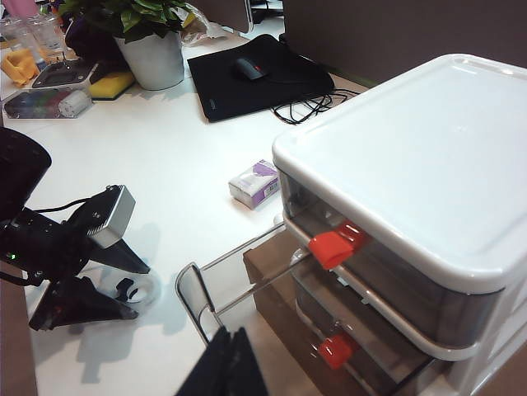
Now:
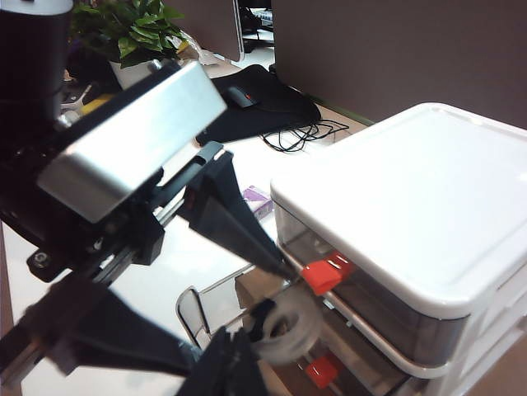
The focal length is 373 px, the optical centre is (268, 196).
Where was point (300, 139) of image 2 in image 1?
[313, 111]
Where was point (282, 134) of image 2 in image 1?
[294, 106]
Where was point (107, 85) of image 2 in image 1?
[113, 63]
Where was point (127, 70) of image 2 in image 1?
[132, 45]
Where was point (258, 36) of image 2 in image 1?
[267, 6]
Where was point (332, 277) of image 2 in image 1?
[343, 249]
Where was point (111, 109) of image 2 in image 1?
moved
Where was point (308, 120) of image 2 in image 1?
[321, 90]
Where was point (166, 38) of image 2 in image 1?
[170, 9]
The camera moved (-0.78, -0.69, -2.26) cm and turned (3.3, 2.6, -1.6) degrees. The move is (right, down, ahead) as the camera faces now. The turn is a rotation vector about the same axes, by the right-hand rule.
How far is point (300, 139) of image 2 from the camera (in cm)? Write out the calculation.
Same point in image 1: (313, 111)
Lens distortion: small
With the camera's turn undone = (313, 111) rotated by (-3.3, -2.6, 1.6) degrees = (298, 135)
Parallax in y = 135 - 139 = -4 px, too small to triangulate
Depth by eye ≈ 77.6 cm
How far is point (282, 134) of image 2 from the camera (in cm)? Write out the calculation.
Same point in image 1: (294, 106)
Lens distortion: small
With the camera's turn undone = (294, 106) rotated by (-3.3, -2.6, 1.6) degrees = (279, 129)
Parallax in y = 129 - 134 = -5 px, too small to triangulate
Depth by eye ≈ 80.3 cm
